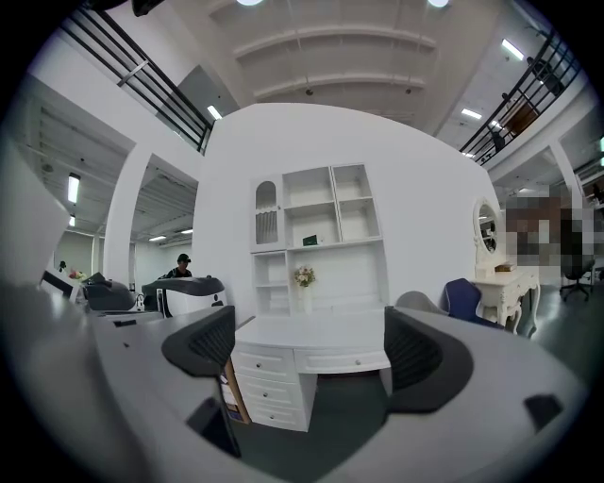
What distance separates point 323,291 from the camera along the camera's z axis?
1.166 meters

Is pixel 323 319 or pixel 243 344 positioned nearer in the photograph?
pixel 243 344

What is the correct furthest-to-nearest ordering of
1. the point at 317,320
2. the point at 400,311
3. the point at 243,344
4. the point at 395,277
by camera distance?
the point at 395,277 > the point at 317,320 > the point at 243,344 > the point at 400,311

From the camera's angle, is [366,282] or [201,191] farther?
[201,191]

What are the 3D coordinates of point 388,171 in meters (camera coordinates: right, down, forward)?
(0.819, -0.688, 1.212)

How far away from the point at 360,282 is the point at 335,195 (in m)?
0.738

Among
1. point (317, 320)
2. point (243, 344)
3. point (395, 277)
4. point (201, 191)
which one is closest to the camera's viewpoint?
point (243, 344)

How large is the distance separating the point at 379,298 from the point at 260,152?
77.10 inches

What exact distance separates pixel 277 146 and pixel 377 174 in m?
1.124

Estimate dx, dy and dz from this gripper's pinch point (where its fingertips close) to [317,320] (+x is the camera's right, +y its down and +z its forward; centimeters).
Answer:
(8.8, 47.7, 76.9)

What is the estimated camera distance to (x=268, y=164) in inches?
56.45

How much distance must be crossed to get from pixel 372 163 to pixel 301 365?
5.521 feet

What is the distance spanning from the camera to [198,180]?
162.5 centimetres

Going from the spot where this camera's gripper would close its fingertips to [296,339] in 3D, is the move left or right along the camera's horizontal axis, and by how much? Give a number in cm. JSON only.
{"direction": "left", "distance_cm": 3.7}

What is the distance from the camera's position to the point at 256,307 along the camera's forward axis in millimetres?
1003

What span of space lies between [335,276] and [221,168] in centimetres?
186.9

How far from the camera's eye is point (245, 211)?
1392 millimetres

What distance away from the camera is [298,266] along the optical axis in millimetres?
1234

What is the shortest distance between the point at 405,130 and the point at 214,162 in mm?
2488

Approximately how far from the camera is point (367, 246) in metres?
1.166

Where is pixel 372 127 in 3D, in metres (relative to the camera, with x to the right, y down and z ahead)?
(0.781, -1.321, 1.317)

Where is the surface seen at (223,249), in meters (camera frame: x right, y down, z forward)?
(-0.868, 0.092, 1.384)

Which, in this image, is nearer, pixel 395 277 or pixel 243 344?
pixel 243 344

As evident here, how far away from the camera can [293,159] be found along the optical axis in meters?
1.391

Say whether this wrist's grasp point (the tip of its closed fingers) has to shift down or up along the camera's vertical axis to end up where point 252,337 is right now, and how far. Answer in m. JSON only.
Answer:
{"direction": "down", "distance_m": 0.482}

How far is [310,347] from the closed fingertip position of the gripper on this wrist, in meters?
0.635

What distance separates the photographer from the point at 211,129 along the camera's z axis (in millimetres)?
1832
